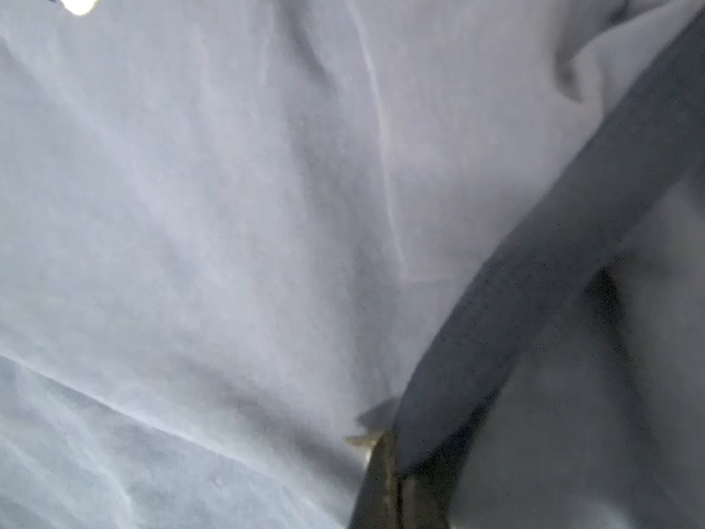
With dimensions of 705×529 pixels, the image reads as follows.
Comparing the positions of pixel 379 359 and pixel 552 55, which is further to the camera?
pixel 379 359

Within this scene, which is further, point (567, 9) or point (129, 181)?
point (129, 181)

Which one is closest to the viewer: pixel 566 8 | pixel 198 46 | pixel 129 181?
pixel 566 8

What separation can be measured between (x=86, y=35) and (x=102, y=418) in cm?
11.7

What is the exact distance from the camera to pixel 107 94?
0.385 ft

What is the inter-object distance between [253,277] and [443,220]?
0.05m

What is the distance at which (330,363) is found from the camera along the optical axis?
10.6 cm

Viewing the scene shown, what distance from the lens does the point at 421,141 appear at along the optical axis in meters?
0.08

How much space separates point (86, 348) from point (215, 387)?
0.05 meters

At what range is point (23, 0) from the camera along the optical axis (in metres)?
0.13

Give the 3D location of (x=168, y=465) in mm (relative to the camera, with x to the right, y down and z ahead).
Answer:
(-58, 61, 145)

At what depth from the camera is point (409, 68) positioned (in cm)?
8.0

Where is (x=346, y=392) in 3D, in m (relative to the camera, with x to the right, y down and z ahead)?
(-0.001, 0.031, 0.109)

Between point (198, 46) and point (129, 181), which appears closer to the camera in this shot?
point (198, 46)

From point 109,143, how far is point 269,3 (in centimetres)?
6.3

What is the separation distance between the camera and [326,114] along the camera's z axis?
0.299 ft

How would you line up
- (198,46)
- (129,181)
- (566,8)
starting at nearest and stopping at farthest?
(566,8) < (198,46) < (129,181)

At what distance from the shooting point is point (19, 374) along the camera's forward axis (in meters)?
0.17

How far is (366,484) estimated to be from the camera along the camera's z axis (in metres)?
0.08

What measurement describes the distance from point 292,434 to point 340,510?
0.083 ft

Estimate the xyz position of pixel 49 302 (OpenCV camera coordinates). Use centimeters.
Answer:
(-9.9, 1.1, 14.8)

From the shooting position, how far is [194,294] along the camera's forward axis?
0.12m

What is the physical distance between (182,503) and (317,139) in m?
0.12
